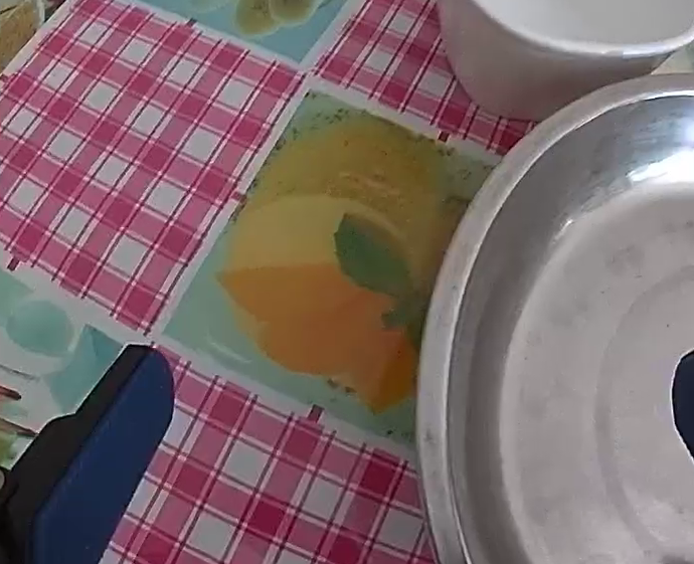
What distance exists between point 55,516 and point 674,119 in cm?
20.9

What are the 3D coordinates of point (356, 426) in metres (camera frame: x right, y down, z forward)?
(0.002, 0.048, 0.199)

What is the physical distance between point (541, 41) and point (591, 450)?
13.1cm

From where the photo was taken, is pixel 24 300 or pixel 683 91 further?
pixel 24 300

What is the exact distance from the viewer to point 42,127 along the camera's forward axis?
0.758ft

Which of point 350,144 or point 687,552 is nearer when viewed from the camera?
point 687,552

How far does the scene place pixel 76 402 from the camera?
0.194 metres

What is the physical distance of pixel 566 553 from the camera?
160mm

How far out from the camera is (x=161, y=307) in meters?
0.209

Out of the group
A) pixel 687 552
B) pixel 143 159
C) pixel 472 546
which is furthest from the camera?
pixel 143 159

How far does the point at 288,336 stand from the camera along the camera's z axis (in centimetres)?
20.9

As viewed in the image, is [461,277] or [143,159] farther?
[143,159]

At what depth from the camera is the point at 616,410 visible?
175 mm

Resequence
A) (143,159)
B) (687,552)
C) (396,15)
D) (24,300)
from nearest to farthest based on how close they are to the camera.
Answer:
(687,552)
(24,300)
(143,159)
(396,15)

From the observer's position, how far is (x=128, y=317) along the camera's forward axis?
20.7 centimetres

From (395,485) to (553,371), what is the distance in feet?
0.203

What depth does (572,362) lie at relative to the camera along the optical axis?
0.183 m

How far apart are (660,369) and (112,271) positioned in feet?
0.623

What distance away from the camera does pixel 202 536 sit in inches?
7.14

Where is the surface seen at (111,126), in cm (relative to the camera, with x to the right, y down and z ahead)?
(-9.7, -6.0, 23.3)

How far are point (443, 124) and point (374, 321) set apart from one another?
89mm

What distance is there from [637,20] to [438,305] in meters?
0.183

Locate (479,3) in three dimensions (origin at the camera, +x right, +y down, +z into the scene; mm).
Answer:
(43, -92, 187)
